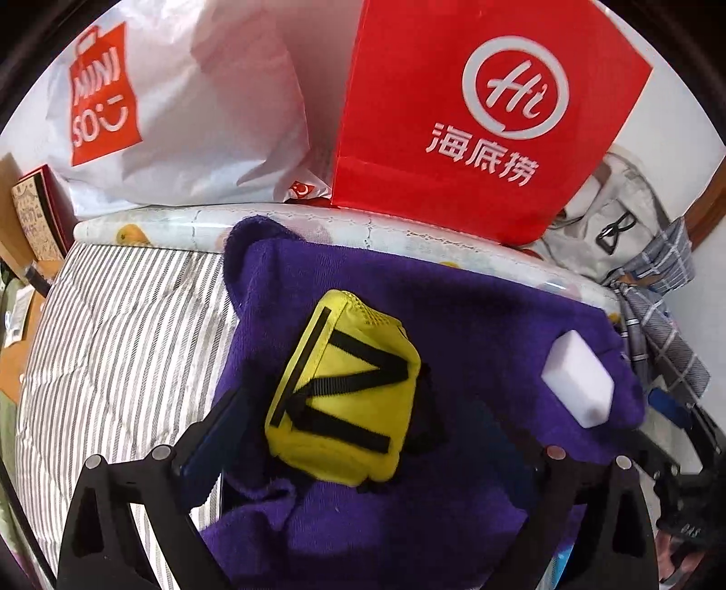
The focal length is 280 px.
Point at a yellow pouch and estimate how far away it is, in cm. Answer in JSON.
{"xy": [339, 416], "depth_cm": 13.5}
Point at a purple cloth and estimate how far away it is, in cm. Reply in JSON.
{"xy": [437, 527], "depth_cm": 13.1}
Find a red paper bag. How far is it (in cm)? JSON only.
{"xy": [482, 111], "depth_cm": 14.3}
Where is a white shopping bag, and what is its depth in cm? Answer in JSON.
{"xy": [215, 130], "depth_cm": 12.6}
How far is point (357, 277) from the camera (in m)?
0.177
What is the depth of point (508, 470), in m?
0.070
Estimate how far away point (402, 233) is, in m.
0.189
